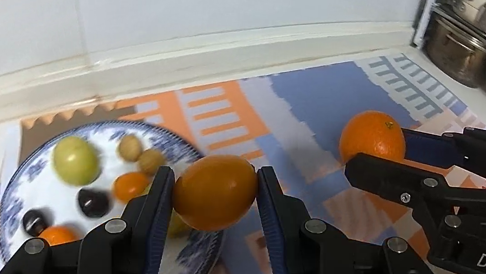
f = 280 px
<question>When shrinking the frame from the left edge only, which survives the crop longest, the smooth orange fruit located at (214,193) or the green apple located at (75,160)?</question>
<answer>The smooth orange fruit</answer>
<question>Suppose the green apple located at (75,160) was accidentally set down in the smooth orange fruit located at (214,193)'s spot. To return it, should it go left or right in this view?</question>
<answer>Left</answer>
<question>Once the photo is flipped left to right, which side of the frame holds the blue-patterned white plate located at (35,187), right or left?</question>
<answer>Right</answer>
<question>Which of the green apple located at (75,160) or the smooth orange fruit located at (214,193) could a straight wire from the camera reach only using the longer length?</question>
<answer>The green apple</answer>
<question>If a depth image from this camera shows near things brighter, would the smooth orange fruit located at (214,193) appear darker than the green apple located at (75,160)?</question>
<answer>No</answer>
